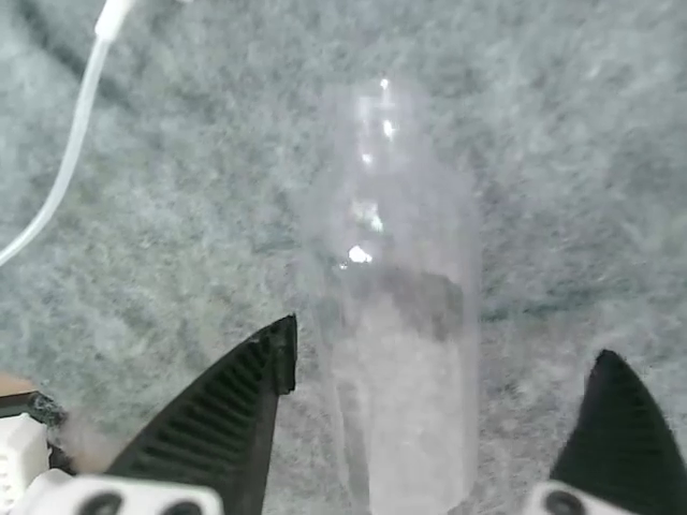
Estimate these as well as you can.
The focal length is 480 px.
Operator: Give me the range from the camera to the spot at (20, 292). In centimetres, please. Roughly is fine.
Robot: Maybe 16 cm.
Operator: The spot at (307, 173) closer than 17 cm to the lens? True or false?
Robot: True.
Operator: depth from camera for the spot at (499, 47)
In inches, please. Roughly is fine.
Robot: Approximately 5 in.
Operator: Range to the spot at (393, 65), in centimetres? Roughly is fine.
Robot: 12 cm.
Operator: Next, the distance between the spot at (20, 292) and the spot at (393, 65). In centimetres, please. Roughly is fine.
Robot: Roughly 14 cm in a straight line.
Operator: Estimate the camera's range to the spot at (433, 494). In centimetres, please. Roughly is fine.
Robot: 18 cm.
